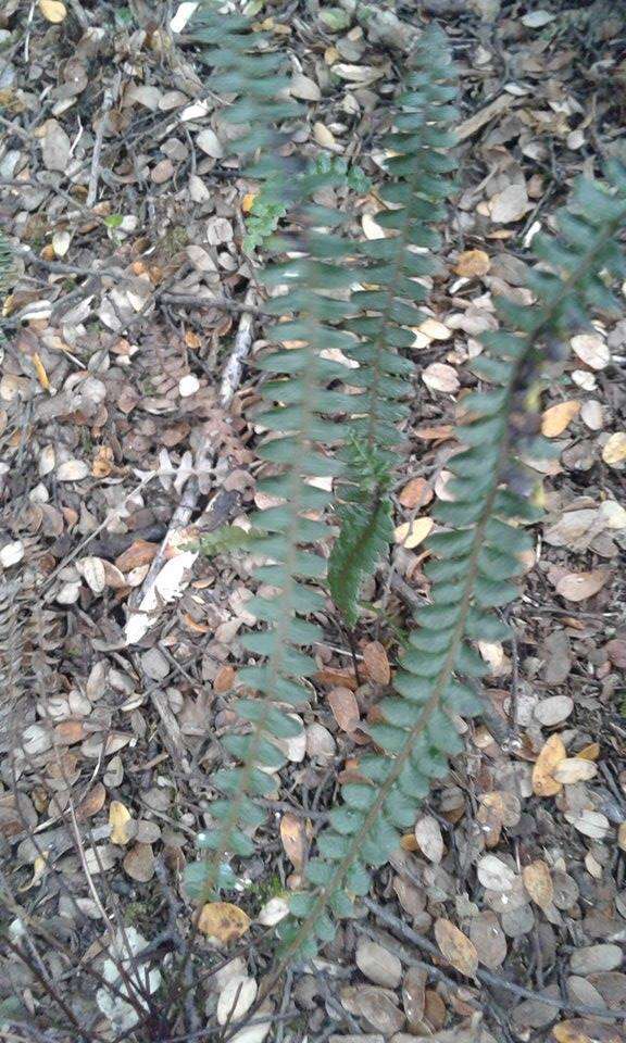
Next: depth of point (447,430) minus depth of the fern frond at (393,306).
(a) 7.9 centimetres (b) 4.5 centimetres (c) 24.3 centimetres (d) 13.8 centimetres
d
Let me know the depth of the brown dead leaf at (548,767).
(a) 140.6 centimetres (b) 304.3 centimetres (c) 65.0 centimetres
c
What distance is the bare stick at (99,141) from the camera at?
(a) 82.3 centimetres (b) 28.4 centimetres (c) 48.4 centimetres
a
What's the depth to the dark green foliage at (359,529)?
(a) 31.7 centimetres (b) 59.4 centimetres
b
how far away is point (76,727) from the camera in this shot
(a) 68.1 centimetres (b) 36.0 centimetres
a
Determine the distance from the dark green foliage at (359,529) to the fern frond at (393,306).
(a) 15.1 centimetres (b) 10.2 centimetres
b
